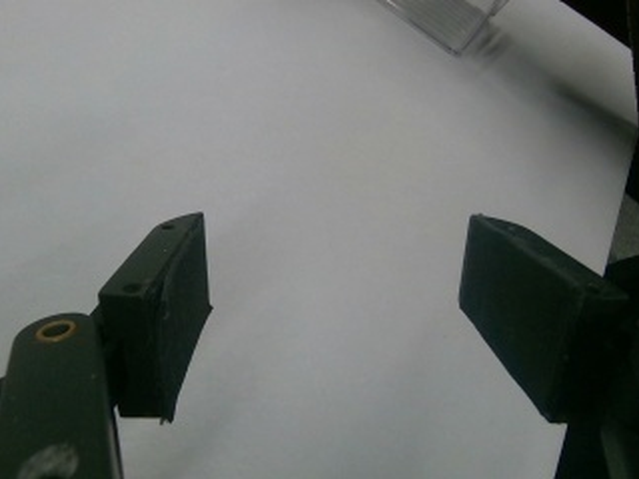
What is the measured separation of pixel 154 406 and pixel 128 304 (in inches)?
0.76

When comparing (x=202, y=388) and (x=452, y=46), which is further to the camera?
(x=452, y=46)

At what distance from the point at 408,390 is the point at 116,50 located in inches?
8.68

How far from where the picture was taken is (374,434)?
0.171 meters

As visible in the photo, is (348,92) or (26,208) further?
(348,92)

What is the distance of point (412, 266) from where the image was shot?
22.1 centimetres

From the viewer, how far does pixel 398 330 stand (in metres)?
0.199

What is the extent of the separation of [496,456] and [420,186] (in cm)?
14.0

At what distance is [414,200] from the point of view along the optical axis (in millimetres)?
245

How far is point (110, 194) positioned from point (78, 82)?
0.220 ft

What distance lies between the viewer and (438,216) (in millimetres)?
246

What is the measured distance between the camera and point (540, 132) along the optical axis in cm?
33.0

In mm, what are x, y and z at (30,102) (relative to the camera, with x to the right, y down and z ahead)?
(-131, -62, 187)

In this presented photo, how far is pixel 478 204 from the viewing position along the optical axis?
0.264 m

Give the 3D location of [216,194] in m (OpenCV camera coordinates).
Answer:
(-0.048, -0.021, 0.199)

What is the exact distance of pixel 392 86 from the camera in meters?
0.292

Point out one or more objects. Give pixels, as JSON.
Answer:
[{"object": "clear tray", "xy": [448, 20]}]

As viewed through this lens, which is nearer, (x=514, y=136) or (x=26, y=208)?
(x=26, y=208)
